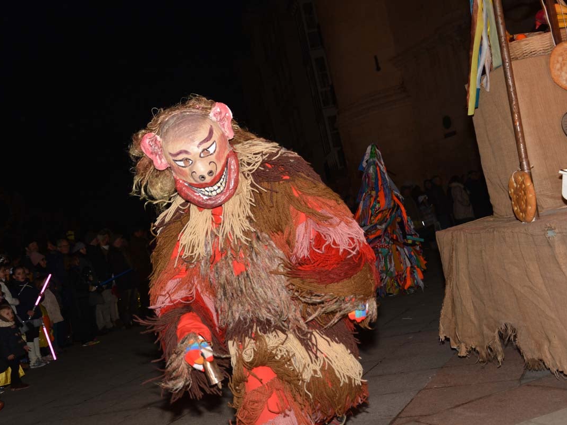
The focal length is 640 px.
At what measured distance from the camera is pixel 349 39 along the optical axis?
61.2 feet

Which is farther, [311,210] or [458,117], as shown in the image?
[458,117]

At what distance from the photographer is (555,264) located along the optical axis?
10.9 feet

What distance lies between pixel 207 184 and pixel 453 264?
223 centimetres

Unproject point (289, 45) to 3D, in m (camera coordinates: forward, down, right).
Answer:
(28.71, -7.43, 0.28)

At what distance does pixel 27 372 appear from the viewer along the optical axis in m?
8.98

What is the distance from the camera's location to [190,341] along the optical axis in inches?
102

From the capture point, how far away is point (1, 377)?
25.1 ft

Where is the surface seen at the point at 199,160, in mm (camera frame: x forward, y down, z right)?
(2818, -230, -369)

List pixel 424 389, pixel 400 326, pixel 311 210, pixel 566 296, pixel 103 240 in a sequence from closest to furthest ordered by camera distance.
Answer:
pixel 311 210 → pixel 566 296 → pixel 424 389 → pixel 400 326 → pixel 103 240

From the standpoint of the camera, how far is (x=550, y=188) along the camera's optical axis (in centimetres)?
378

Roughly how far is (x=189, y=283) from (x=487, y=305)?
2.08 m

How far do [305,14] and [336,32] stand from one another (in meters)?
6.55

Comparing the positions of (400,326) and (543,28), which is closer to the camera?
(543,28)

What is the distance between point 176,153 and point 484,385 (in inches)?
96.2

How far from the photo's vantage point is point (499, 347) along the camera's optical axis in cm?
401

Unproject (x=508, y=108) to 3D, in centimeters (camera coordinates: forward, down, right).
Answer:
(392, -63, 137)

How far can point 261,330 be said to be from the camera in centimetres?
271

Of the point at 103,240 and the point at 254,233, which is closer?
the point at 254,233

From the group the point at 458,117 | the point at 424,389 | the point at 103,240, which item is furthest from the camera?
the point at 458,117

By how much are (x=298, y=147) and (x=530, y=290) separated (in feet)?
95.1

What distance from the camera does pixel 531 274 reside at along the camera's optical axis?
11.5 ft

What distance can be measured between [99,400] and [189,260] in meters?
3.97
